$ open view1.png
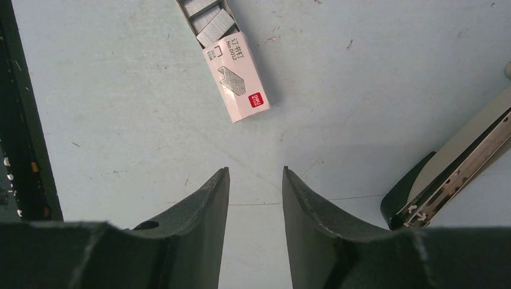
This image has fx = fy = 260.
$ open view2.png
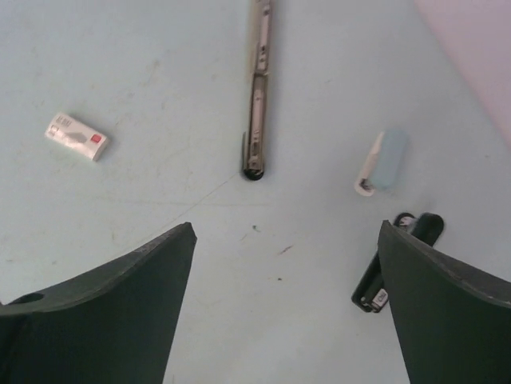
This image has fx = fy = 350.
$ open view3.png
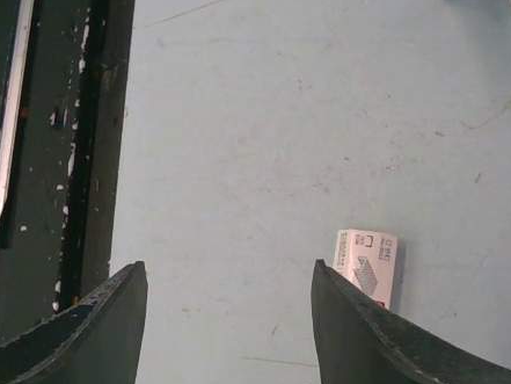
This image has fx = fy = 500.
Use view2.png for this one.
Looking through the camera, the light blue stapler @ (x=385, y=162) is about 437 mm away.
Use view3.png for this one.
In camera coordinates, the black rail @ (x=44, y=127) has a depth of 365 mm.
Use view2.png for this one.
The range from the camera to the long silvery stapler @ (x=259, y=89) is 438 mm.
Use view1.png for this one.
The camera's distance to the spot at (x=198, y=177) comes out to 213 mm.
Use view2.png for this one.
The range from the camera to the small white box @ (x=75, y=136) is 385 mm.
